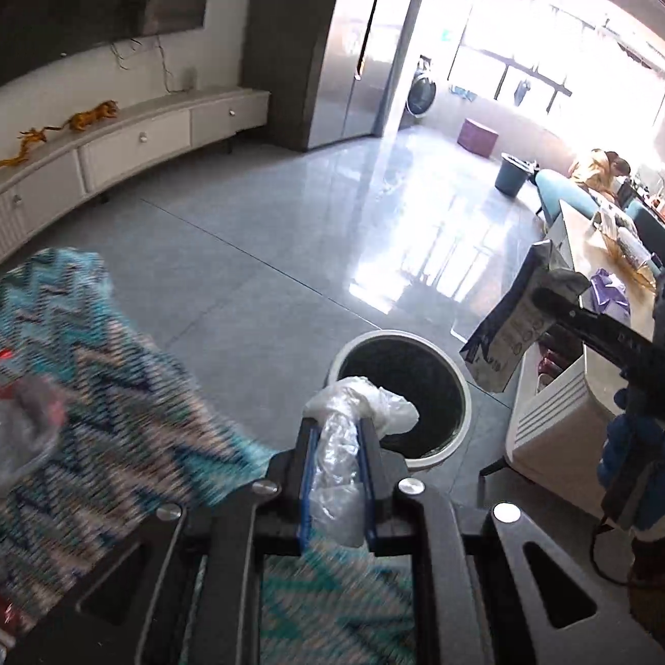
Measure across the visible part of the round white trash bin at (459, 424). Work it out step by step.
Physical size ~ 24.8 cm
Edge pixels: (356, 336), (458, 447)
Apparent size = sqrt((458 - 356)**2 + (447 - 336)**2) = 151 px
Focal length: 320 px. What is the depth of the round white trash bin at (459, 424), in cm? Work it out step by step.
Depth = focal length * physical size / apparent size = 320 * 24.8 / 151 = 52.6 cm
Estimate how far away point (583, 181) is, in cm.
200.8
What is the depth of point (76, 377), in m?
0.191
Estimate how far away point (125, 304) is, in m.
0.796
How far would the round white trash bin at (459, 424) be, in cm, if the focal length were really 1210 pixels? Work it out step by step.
Depth = focal length * physical size / apparent size = 1210 * 24.8 / 151 = 198.7 cm
